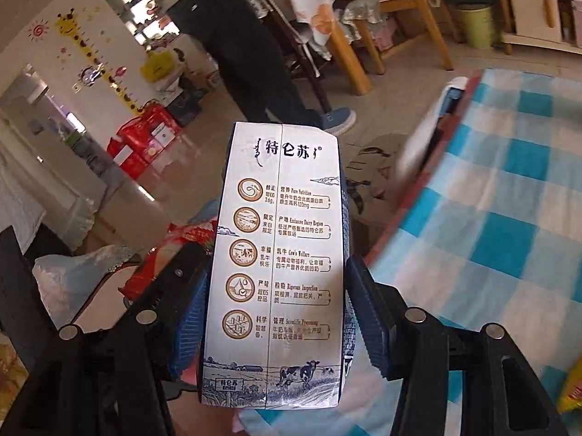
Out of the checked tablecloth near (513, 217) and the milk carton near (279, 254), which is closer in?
the milk carton
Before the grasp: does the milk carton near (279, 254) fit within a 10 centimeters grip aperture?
yes
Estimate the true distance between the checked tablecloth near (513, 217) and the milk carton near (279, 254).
24.3 centimeters
